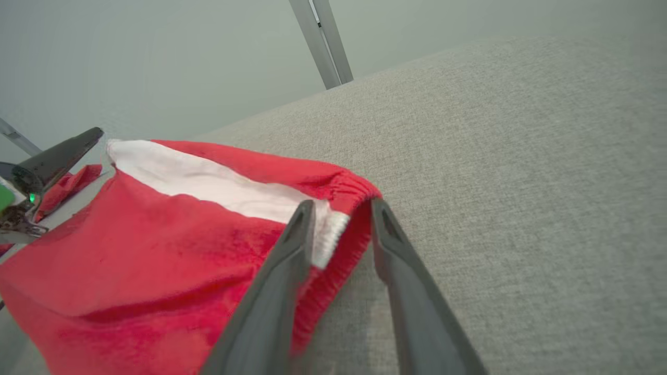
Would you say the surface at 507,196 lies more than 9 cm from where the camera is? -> Yes.
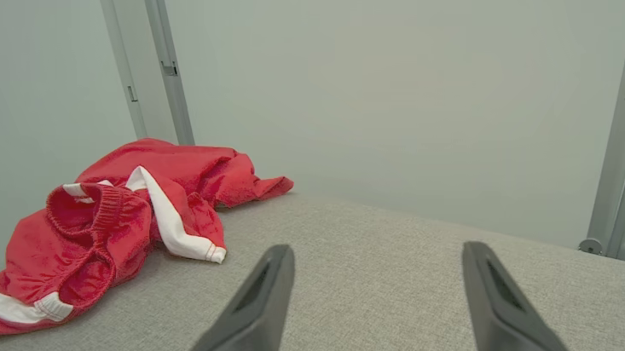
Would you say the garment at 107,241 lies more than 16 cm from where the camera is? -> Yes.
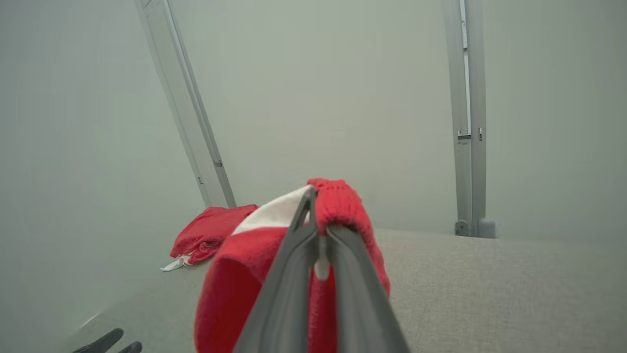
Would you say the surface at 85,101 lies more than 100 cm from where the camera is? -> No.
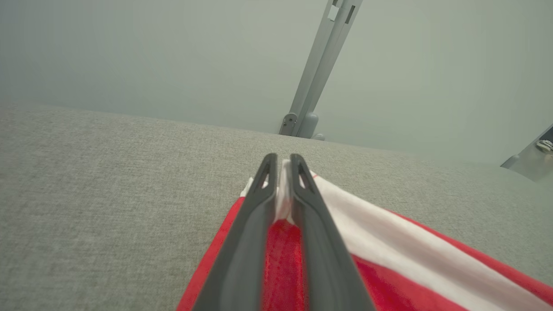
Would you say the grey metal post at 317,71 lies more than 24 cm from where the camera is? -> Yes.
